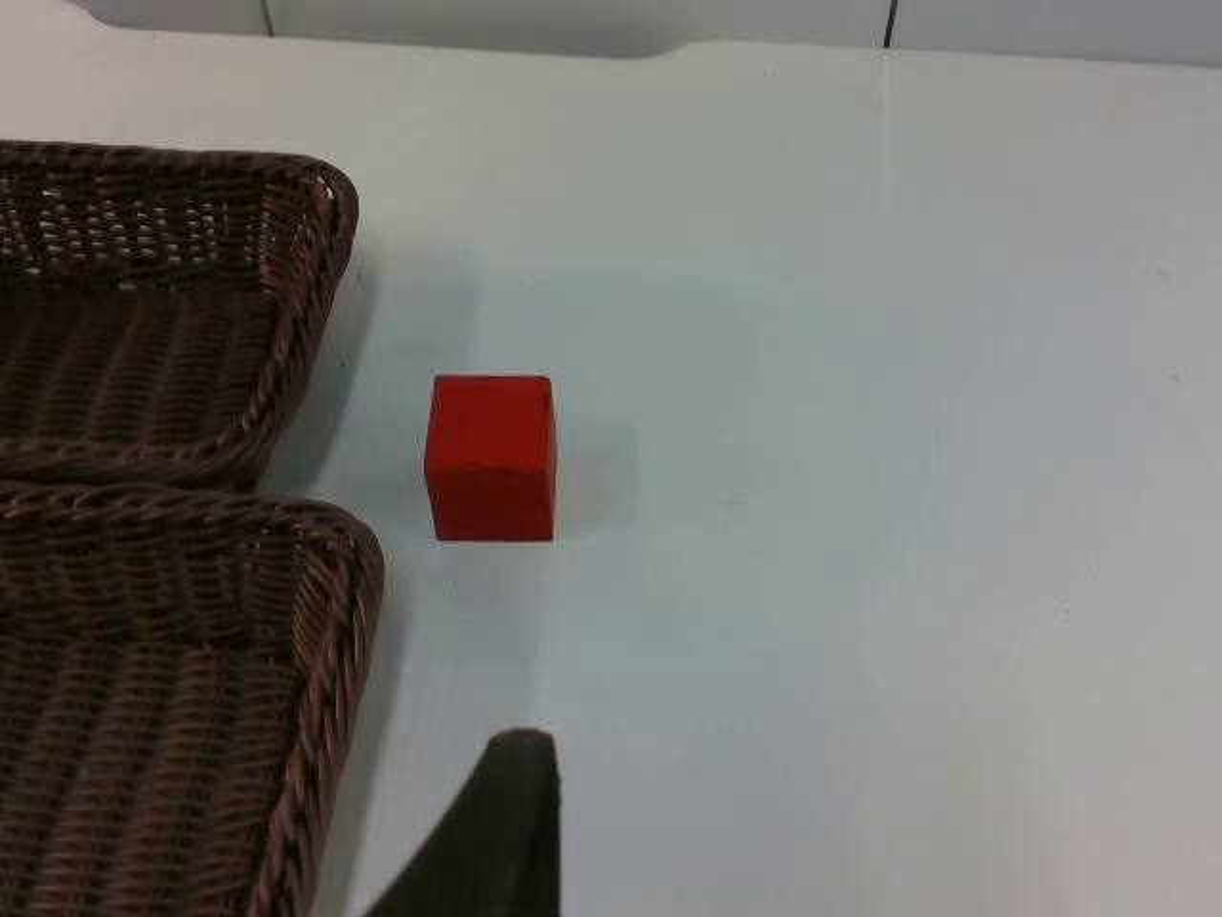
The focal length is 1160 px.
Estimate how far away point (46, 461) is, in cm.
42.1
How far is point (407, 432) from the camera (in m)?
0.521
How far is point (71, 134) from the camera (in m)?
0.668
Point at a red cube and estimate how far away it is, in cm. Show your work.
Location: (489, 453)
Opposite edges: (489, 377), (489, 539)
Apparent size = 539 − 377 = 162 px
True size ≈ 6.6 cm
Distance = focal length × true size / apparent size = 1160 × 6.6 / 162 = 47.3 cm
